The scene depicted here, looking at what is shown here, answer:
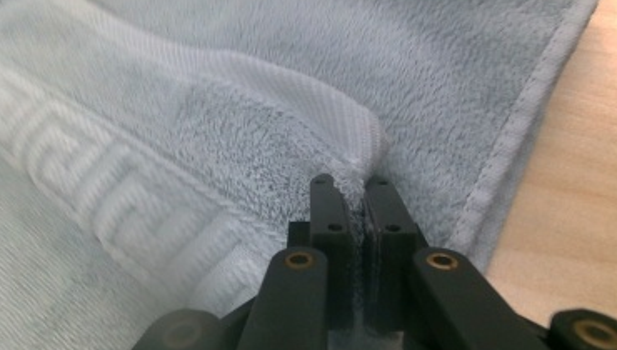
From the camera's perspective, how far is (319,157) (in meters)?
0.109

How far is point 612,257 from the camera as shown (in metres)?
0.098

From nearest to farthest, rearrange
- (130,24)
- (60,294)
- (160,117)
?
(60,294)
(160,117)
(130,24)

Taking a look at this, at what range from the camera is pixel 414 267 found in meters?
0.070

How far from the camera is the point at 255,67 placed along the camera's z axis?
0.143 metres

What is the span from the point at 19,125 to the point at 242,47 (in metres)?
0.107

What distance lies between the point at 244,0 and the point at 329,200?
0.421ft

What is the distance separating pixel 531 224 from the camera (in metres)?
0.108

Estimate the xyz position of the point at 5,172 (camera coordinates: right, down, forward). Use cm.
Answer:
(-13.7, -0.1, 16.6)

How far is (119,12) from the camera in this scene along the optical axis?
190 mm

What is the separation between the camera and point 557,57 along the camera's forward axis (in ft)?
0.348

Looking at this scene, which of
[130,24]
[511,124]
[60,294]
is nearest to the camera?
[511,124]

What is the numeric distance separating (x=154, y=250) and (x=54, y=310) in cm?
4.0

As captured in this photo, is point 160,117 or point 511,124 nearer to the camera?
point 511,124

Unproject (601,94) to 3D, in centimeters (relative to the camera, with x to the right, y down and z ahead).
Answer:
(10.0, -2.8, 12.1)

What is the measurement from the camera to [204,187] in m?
0.117

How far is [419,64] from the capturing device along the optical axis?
122 mm

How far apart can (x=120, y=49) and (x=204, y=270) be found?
0.129 meters

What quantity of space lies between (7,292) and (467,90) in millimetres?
168

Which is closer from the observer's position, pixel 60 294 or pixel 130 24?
pixel 60 294

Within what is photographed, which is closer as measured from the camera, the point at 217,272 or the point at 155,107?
the point at 217,272

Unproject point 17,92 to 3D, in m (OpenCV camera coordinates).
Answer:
(-0.139, -0.039, 0.176)

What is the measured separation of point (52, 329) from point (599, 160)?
17.9 cm
